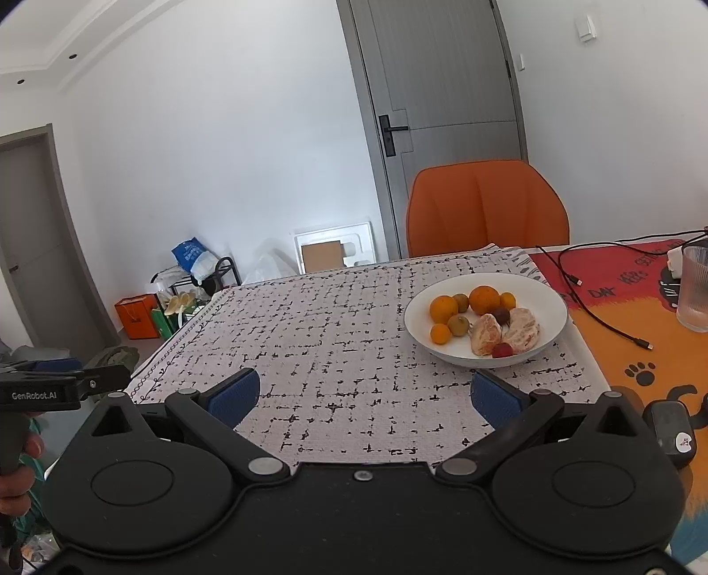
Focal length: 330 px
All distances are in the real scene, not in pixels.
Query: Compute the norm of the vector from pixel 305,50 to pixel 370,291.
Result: about 1.66 metres
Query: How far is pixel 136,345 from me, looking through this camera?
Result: about 2.19 metres
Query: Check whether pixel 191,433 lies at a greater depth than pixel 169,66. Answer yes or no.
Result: no
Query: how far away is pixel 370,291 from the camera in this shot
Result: about 0.58 metres
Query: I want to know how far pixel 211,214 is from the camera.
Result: about 1.97 metres
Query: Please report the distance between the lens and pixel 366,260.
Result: about 1.96 metres
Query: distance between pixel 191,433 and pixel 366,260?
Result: about 1.91 metres
